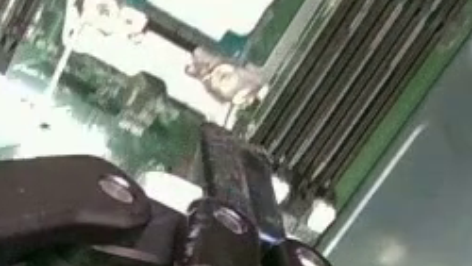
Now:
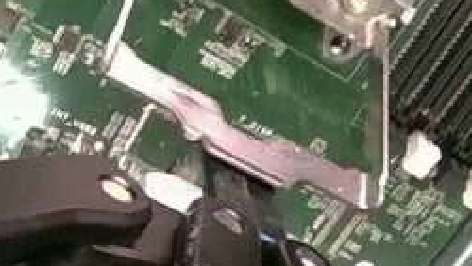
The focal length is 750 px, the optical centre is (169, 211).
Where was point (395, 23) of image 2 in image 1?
[254, 98]
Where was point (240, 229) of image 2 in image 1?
on the gripper
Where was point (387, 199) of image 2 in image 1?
hidden
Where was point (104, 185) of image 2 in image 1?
on the gripper
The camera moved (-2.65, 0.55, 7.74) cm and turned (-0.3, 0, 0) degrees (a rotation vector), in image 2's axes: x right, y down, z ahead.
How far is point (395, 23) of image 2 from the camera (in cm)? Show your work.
Same point in image 1: (254, 98)
Lens distortion: small
With the camera's turn undone = (254, 98) rotated by (0.3, 0, 0) degrees = (254, 94)
Disparity in x = 254 - 395 = -141 px
Pixels from centre = 254 - 169 = 85 px
Depth = (focal length * move right - pixels from centre * move ahead) / disparity = (750 * (-2.65) - 85 * 7.74) / (-141) = (-1987.5 - 657.9) / (-141) = -2645.4 / (-141) = 18.8 cm
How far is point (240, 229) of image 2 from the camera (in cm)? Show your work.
Same point in image 1: it moves with the camera, so can't triangulate
Estimated depth ≈ 12.5 cm
